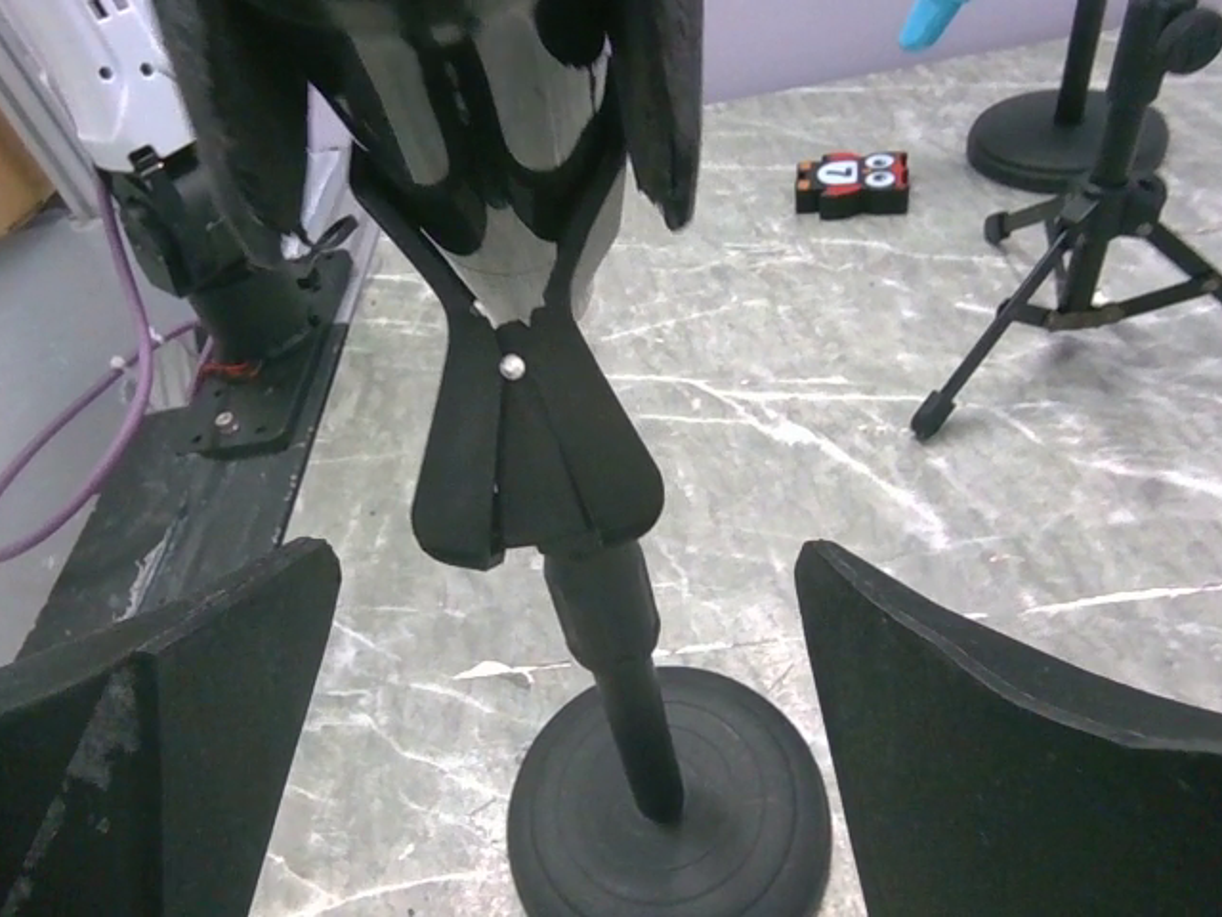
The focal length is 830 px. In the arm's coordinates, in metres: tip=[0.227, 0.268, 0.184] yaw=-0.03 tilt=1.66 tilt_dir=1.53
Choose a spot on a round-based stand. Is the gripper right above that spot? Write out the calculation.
Round-based stand: pixel (667, 803)
Spot straight below the gripper: (561, 558)
Offset right in the picture ≈ 0.002 m
Offset up in the picture ≈ 0.018 m (measured parallel to the ground, though from here the point appears below the landing spot)
Picture right, in the arm's axes = (cos(yaw), sin(yaw)) = (cos(-0.03), sin(-0.03)) = (1.000, -0.030)
Picture up, in the arm's axes = (-sin(yaw), cos(yaw)) = (0.030, 1.000)
Move = offset right × picture right + offset up × picture up = 0.002 × (1.000, -0.030) + 0.018 × (0.030, 1.000) = (0.003, 0.018) m
Goal = tip + move = (0.227, 0.268) + (0.003, 0.018) = (0.230, 0.286) m
Length of the move = √(0.003² + 0.018²) = 0.018 m
Lined up (within 0.02 m)? 0.018 < 0.02, so yes
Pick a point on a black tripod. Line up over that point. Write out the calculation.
Black tripod: pixel (1079, 272)
Spot straight below the gripper: (561, 558)
Offset right in the picture ≈ 0.210 m
Offset up in the picture ≈ 0.237 m
Picture right, in the arm's axes = (cos(yaw), sin(yaw)) = (cos(-0.03), sin(-0.03)) = (1.000, -0.030)
Picture up, in the arm's axes = (-sin(yaw), cos(yaw)) = (0.030, 1.000)
Move = offset right × picture right + offset up × picture up = 0.210 × (1.000, -0.030) + 0.237 × (0.030, 1.000) = (0.217, 0.231) m
Goal = tip + move = (0.227, 0.268) + (0.217, 0.231) = (0.444, 0.499) m
Length of the move = √(0.217² + 0.231²) = 0.317 m
Lined up before the move (within 0.02 m)? 0.317 ≥ 0.02, so no
